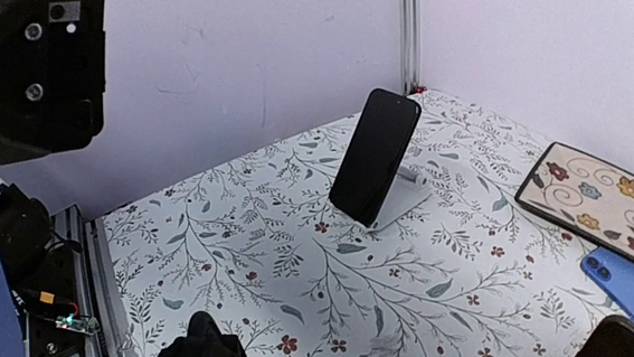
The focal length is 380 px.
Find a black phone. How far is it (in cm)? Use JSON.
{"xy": [390, 115], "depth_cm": 39.0}
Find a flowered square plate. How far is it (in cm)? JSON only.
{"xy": [579, 191], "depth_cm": 43.1}
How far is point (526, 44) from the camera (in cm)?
52.2
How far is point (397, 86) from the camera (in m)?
0.80
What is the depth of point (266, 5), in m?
0.56
